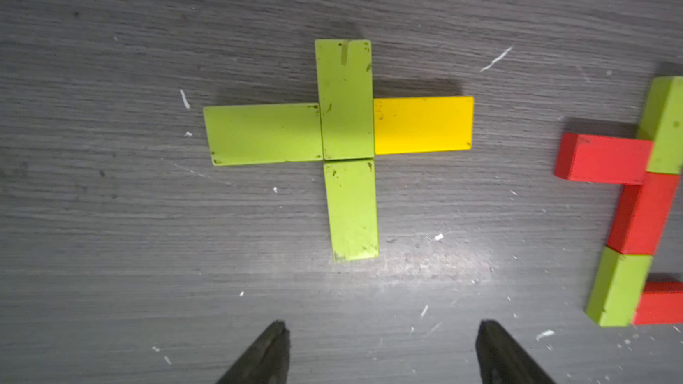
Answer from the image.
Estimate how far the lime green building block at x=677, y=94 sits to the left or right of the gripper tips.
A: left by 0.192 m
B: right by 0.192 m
B
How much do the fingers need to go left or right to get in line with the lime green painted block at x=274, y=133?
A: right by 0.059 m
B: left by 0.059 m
B
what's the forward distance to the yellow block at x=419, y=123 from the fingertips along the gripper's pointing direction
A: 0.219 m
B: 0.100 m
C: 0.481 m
B
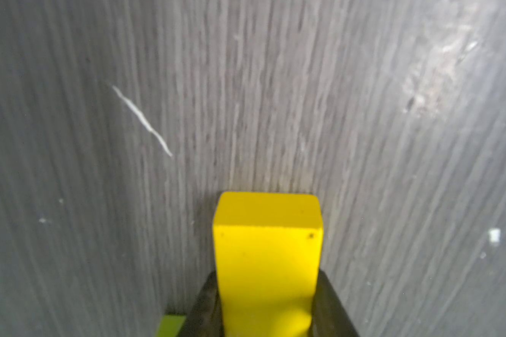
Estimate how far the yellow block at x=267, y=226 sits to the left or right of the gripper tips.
right by 0.001 m
